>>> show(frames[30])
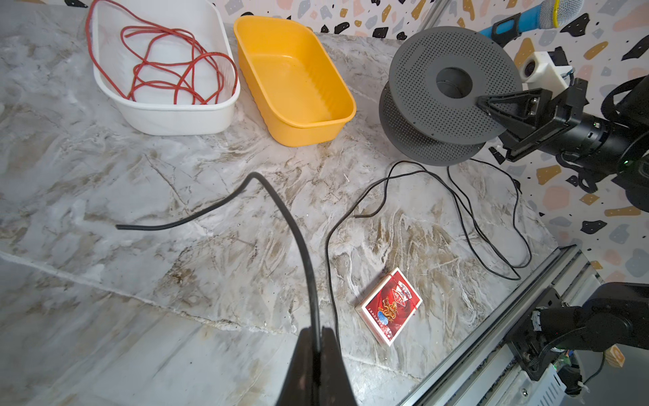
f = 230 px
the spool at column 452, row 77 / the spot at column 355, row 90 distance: 8.3 inches
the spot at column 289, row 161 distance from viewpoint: 15.3 inches
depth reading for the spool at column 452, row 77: 15.4 inches
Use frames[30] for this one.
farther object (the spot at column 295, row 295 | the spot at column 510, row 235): The spot at column 510, row 235
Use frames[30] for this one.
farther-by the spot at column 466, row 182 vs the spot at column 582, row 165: 8.9 inches
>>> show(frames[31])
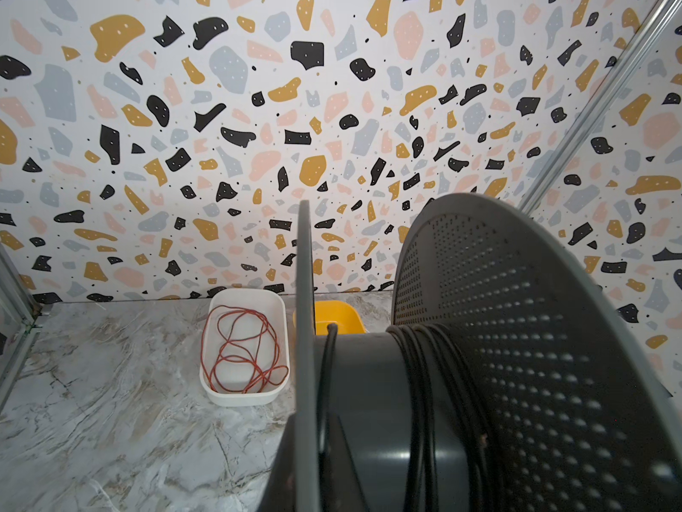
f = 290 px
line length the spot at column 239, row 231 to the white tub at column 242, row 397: 12.7 inches
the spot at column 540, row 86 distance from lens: 25.9 inches
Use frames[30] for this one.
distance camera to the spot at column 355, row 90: 21.1 inches
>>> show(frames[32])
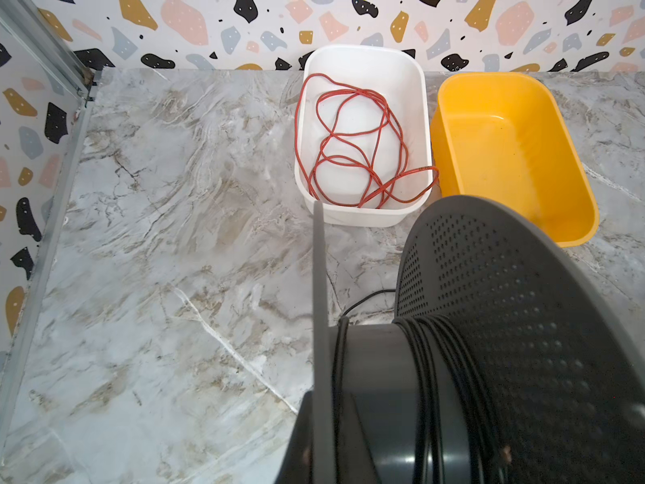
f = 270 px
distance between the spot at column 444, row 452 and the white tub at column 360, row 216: 9.9 inches
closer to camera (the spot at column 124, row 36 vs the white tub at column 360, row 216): The white tub at column 360, row 216
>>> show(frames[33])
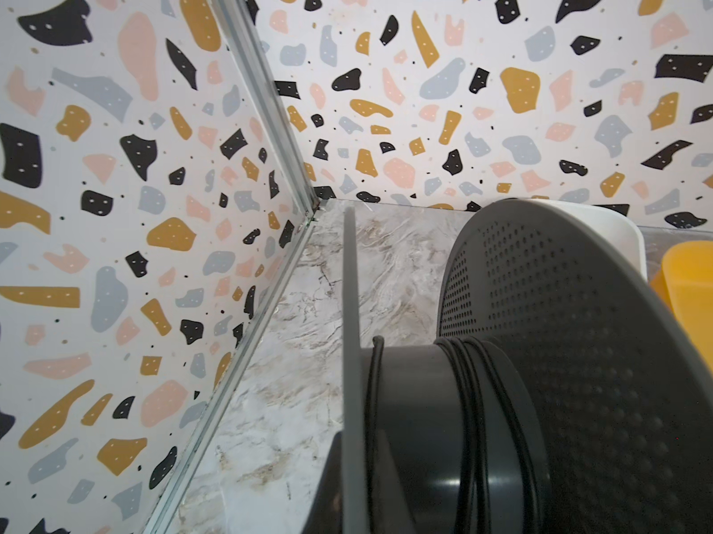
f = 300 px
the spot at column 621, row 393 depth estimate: 2.6 inches
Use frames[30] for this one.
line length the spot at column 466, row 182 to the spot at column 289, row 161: 16.7 inches
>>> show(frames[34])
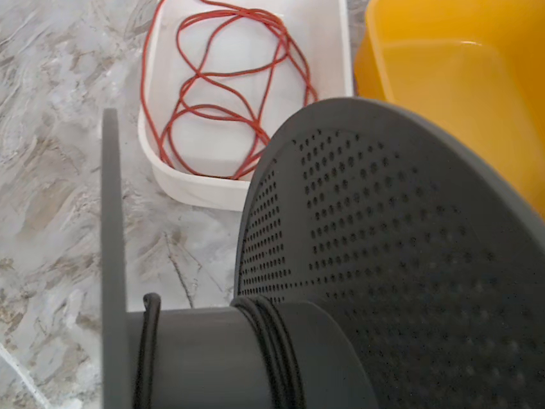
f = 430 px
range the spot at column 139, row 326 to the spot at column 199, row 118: 12.7 inches
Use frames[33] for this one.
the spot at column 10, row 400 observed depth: 10.5 inches
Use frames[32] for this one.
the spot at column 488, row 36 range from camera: 17.5 inches
